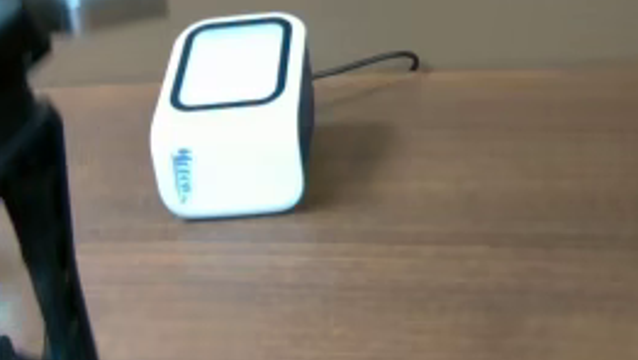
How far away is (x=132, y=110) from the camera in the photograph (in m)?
0.656

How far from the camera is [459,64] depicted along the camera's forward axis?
24.52 inches

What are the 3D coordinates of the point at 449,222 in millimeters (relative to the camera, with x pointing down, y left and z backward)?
(24, -74, -447)

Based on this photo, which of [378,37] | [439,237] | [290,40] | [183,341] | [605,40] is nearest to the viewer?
[183,341]

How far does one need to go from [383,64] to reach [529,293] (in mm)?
300

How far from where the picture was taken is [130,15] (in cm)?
21.6

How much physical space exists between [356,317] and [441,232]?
0.077m

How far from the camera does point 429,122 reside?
21.81 inches

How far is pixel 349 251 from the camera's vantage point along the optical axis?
44.1cm

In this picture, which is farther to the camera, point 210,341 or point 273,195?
point 273,195

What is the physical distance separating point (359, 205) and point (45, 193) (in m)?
0.301

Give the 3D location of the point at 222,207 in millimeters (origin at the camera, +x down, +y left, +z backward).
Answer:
(16, 56, -486)

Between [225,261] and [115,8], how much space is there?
26.1 centimetres

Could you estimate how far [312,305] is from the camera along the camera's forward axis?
40.9cm

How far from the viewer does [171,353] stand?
0.398 meters

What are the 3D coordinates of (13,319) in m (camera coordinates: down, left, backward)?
(0.033, 0.072, -0.200)

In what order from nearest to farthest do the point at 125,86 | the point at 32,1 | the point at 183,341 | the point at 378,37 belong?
1. the point at 32,1
2. the point at 183,341
3. the point at 378,37
4. the point at 125,86

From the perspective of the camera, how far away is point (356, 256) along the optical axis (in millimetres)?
436

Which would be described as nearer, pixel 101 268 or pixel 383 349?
pixel 383 349

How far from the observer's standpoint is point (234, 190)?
47.9 centimetres

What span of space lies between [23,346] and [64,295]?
15mm

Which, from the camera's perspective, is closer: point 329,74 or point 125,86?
point 329,74

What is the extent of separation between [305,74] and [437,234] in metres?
0.139
